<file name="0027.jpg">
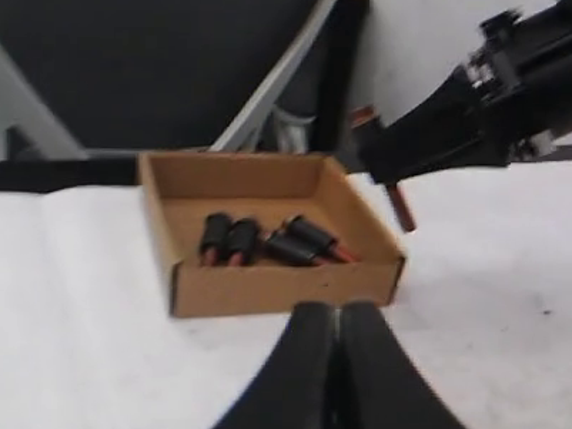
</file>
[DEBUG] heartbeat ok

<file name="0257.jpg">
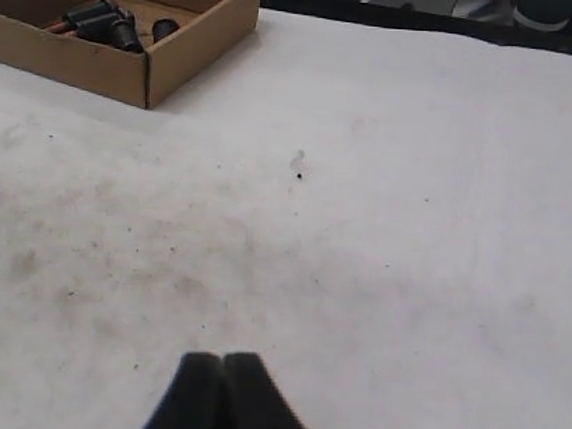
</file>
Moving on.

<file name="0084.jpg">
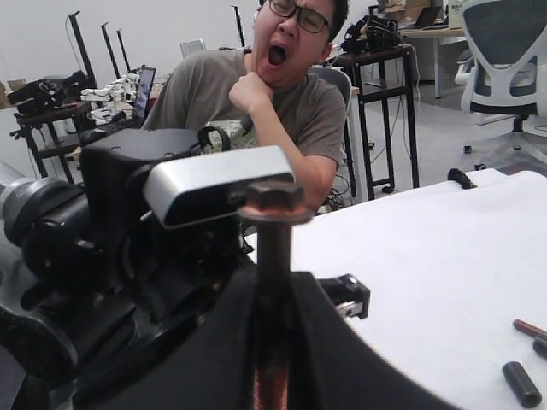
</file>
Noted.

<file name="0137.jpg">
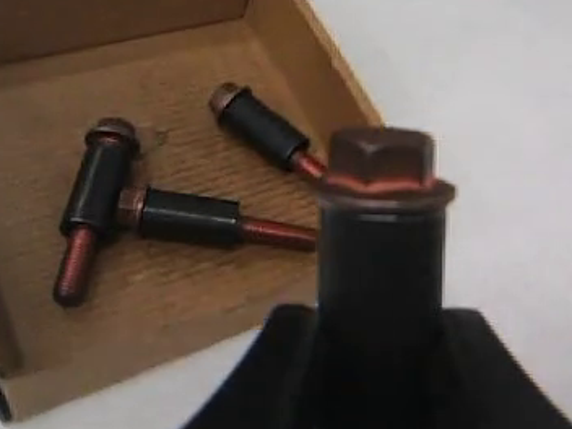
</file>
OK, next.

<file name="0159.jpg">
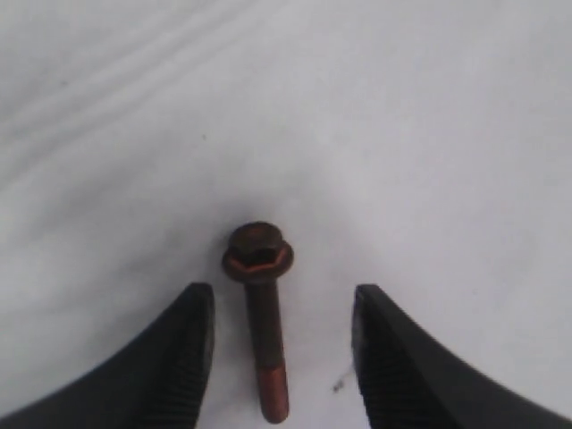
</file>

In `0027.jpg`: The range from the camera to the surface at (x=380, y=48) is 1544 mm.
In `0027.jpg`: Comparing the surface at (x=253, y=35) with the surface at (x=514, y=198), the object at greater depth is the surface at (x=253, y=35).
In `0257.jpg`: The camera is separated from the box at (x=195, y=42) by 461 mm.
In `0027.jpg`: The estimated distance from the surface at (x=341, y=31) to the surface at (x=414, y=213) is 1060 mm.
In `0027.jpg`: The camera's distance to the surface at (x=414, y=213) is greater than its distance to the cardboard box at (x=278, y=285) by 164 mm.
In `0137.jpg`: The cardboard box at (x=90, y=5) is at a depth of 331 mm.
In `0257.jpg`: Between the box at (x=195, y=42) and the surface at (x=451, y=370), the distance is 279 mm.
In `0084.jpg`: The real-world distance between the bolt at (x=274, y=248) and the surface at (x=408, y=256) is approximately 509 mm.
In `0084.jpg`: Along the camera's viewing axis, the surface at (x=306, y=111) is 900 mm out.
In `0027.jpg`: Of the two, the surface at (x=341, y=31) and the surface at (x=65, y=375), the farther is the surface at (x=341, y=31).
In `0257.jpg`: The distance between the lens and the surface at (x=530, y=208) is 388 mm.
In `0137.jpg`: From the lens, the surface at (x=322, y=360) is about 111 mm away.
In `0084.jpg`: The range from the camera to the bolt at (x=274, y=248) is 107 mm.
